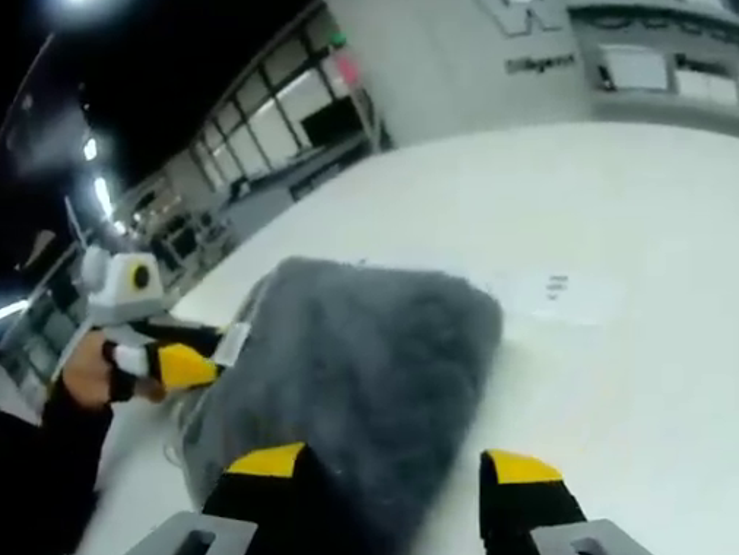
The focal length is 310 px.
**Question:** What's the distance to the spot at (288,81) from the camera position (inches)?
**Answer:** Approximately 136 inches.

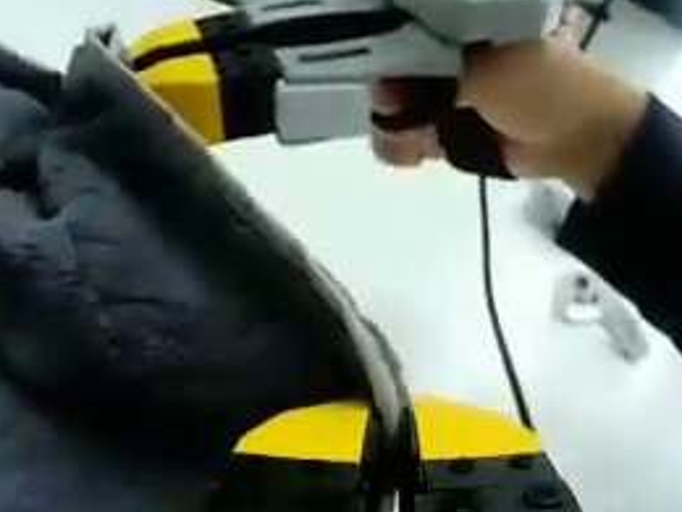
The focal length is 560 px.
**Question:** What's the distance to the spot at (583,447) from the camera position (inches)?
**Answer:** Approximately 13 inches.

